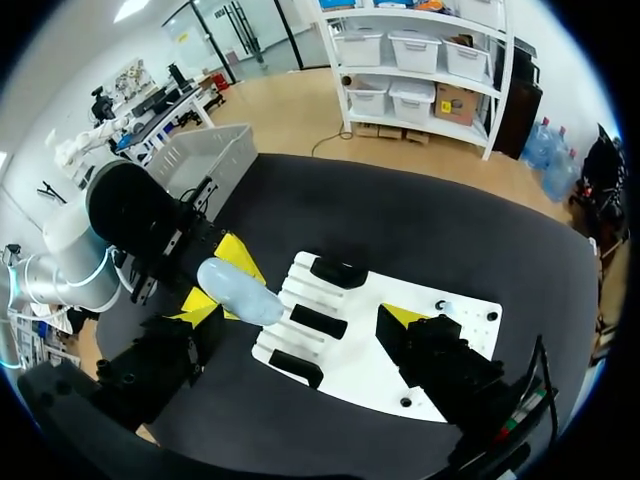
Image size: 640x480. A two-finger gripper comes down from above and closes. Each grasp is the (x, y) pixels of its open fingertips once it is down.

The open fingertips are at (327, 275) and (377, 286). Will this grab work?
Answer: No

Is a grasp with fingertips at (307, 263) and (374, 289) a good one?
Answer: Yes

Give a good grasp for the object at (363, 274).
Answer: [[332, 295], [346, 259]]

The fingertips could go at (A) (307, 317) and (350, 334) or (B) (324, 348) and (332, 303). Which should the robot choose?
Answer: B

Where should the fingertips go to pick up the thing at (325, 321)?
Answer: [[314, 339], [327, 306]]

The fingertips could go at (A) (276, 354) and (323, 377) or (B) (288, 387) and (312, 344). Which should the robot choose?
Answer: B

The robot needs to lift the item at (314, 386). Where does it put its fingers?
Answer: [[293, 381], [307, 350]]

